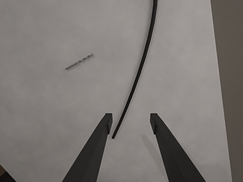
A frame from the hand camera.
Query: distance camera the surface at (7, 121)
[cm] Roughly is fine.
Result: 27 centimetres
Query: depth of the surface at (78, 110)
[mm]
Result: 249 millimetres
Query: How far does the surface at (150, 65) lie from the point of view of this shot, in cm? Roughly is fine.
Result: 21 centimetres
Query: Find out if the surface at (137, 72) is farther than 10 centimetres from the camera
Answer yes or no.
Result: yes
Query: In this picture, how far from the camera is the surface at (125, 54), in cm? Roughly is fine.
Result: 21 centimetres
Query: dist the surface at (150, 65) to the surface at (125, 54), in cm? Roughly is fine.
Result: 5 centimetres
